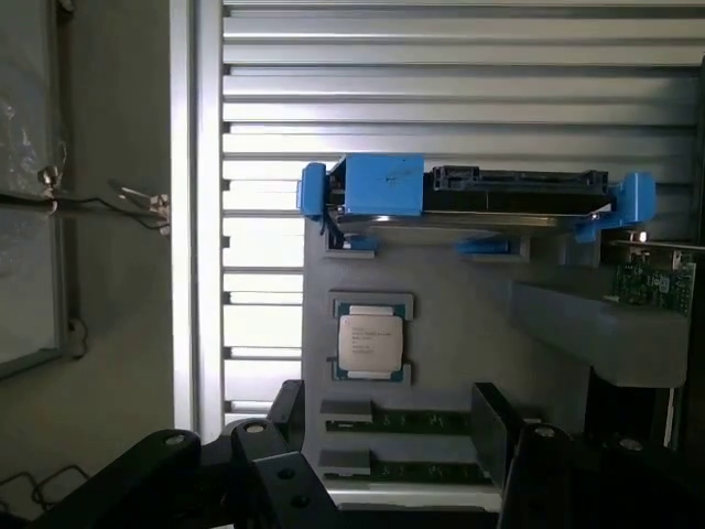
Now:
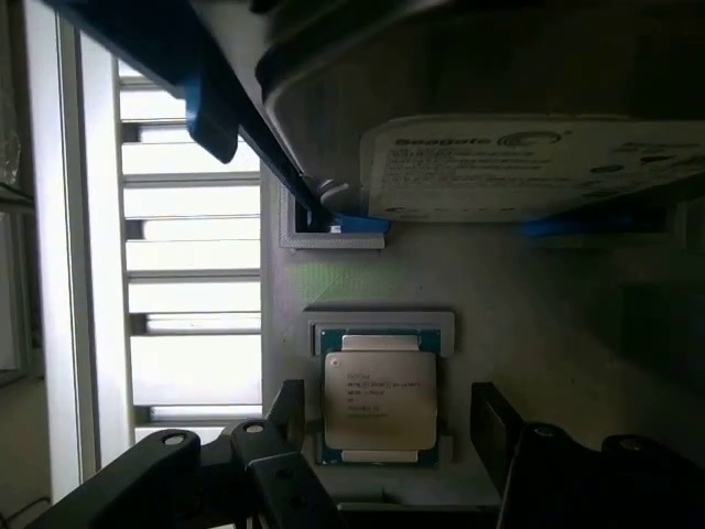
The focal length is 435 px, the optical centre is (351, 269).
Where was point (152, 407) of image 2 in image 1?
[232, 348]
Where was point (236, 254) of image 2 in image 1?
[288, 257]
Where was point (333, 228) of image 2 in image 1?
[346, 245]
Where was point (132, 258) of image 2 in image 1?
[226, 259]
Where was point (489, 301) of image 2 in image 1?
[435, 289]
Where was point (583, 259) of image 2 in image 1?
[489, 266]
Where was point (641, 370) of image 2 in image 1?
[521, 331]
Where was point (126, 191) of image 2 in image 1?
[224, 219]
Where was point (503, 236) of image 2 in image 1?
[444, 252]
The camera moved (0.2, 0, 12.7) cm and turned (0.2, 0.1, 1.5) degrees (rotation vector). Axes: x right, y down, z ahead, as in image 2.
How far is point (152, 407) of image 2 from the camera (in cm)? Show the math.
Match in image 1: (232, 348)
Lens distortion: small
With the camera's turn undone = (232, 348) rotated by (-0.2, -0.1, -1.5) degrees = (233, 353)
Shift in x = 233 - 152 = 81 px
Pixels from centre = 233 - 351 = -118 px
Depth = (focal length * move right - pixels from centre * move ahead) / shift = (435 * 0.2 - (-118) * 12.7) / 81 = (87 - (-1498.6)) / 81 = 1585.6 / 81 = 19.6 cm
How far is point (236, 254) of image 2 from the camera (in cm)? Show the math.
Match in image 1: (288, 257)
Lens distortion: small
With the camera's turn undone = (288, 257) rotated by (-0.2, -0.1, -1.5) degrees = (287, 260)
Shift in x = 287 - 236 = 51 px
Pixels from centre = 287 - 351 = -64 px
Depth = (focal length * move right - pixels from centre * move ahead) / shift = (435 * 0.2 - (-64) * 12.7) / 51 = (87 - (-812.8)) / 51 = 899.8 / 51 = 17.6 cm
